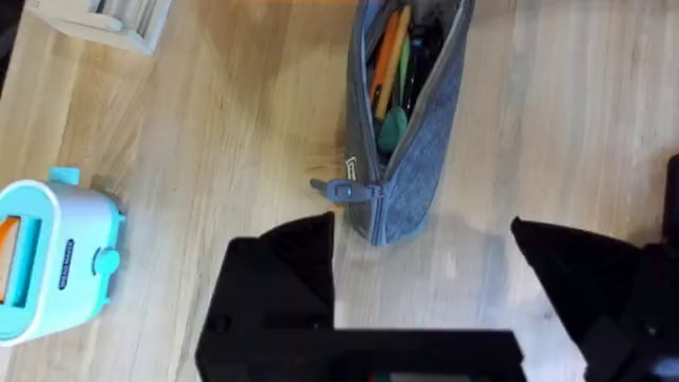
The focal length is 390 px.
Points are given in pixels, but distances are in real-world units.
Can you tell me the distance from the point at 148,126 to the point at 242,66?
121 mm

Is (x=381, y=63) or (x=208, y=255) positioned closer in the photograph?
(x=381, y=63)

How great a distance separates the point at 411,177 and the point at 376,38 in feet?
0.476

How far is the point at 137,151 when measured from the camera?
41.5 cm

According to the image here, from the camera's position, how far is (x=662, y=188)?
1.160ft

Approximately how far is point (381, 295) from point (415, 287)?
3.3 cm

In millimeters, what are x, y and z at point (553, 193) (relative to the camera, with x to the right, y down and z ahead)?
(204, -1, 364)

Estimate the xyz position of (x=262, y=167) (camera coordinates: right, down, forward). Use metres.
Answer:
(-0.076, -0.029, 0.397)

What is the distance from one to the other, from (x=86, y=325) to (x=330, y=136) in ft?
1.049

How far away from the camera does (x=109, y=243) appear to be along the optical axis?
1.236ft

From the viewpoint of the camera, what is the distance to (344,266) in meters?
0.376

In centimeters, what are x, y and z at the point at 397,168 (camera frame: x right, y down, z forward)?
(4.6, -2.0, 28.9)

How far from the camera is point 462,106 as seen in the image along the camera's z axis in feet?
1.255

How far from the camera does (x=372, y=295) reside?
0.371m

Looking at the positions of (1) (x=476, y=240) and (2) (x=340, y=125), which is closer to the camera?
(1) (x=476, y=240)

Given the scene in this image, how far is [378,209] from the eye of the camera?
29.5 cm

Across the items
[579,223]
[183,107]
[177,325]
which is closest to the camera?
[579,223]

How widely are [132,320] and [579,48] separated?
0.523m

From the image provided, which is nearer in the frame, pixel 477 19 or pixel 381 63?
pixel 381 63

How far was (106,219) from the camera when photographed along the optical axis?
1.221 feet

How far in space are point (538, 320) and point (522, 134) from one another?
6.88 inches

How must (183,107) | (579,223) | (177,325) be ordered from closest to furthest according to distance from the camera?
(579,223) < (177,325) < (183,107)

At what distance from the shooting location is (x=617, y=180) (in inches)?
14.12
